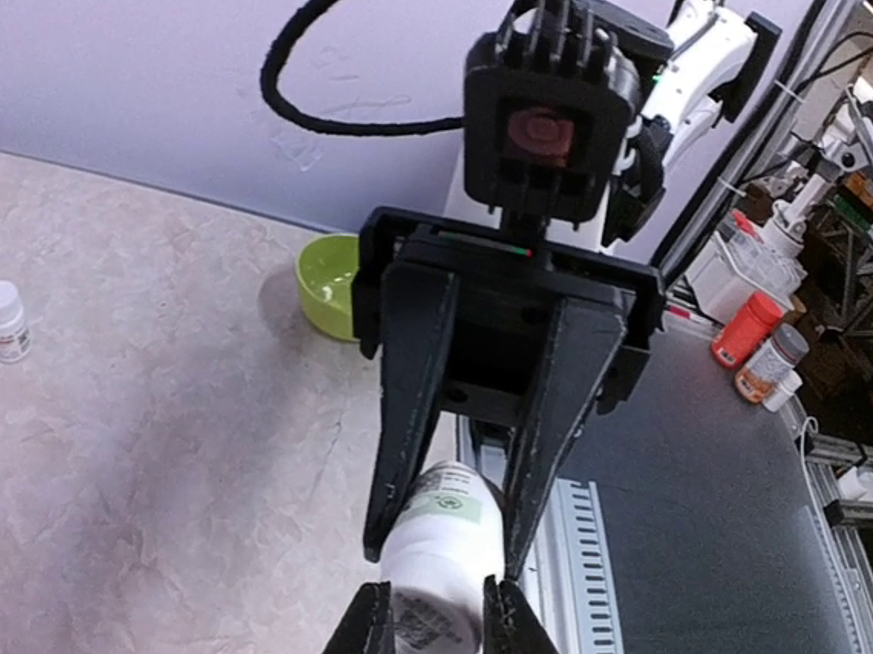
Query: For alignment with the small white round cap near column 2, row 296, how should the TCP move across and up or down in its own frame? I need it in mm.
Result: left 305; down 21
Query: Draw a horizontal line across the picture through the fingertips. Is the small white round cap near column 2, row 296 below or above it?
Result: Above
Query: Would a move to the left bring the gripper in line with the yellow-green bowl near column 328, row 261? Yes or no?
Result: Yes
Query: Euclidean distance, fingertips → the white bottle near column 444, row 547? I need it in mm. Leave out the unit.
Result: 13
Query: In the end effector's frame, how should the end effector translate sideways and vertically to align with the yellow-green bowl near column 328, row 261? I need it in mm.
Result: left 94; down 69
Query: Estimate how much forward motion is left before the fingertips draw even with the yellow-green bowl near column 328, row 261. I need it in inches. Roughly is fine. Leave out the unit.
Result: 16
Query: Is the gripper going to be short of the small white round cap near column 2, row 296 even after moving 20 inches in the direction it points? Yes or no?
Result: No
